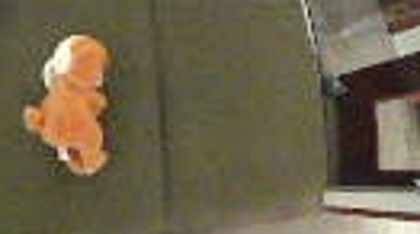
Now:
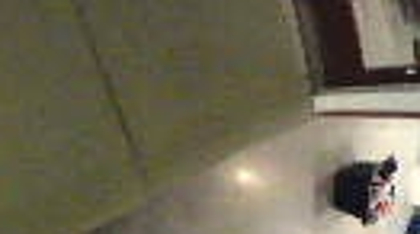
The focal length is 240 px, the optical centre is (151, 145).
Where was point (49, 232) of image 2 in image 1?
[50, 230]
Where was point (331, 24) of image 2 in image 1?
[353, 124]
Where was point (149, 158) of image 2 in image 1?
[175, 190]
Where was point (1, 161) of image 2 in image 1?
[32, 138]
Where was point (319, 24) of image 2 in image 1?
[341, 123]
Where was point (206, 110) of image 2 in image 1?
[239, 162]
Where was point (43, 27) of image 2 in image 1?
[118, 35]
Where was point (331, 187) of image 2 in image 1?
out of view
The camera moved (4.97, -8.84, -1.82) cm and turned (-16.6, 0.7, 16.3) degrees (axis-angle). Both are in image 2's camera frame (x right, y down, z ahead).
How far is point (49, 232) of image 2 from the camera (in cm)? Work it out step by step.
In image 1: (50, 230)
Lens distortion: too large to triangulate
Depth by eye ≈ 42.0 cm
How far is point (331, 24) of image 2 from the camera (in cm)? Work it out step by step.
In image 1: (353, 124)
Lens distortion: too large to triangulate
Depth by eye ≈ 122.1 cm
